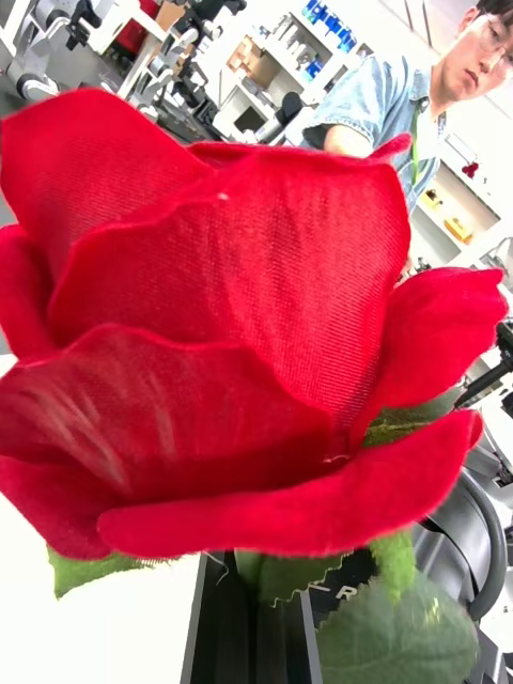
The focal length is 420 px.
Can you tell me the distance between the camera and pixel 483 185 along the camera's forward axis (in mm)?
3689

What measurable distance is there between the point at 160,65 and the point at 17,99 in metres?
1.682

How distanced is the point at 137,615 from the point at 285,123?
2075 mm

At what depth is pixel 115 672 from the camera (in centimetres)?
38.5

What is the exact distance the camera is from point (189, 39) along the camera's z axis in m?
3.281

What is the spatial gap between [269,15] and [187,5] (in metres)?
1.980

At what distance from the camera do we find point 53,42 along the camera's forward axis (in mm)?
2132

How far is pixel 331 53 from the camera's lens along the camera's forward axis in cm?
444.5

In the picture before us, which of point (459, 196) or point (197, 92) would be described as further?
point (459, 196)

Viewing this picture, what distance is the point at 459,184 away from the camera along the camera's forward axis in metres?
3.752

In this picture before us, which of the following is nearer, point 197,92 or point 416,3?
point 197,92

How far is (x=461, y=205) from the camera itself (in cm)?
375.7

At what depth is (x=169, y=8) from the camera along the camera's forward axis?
313.4 cm

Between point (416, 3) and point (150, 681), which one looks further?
point (416, 3)

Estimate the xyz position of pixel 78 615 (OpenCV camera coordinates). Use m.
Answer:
(-0.167, 0.261, 0.395)

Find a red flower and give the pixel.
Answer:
(213, 343)

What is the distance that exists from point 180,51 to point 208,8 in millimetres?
417

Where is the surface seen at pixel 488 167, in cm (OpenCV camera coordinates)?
(207.2, -154.8, 366.4)
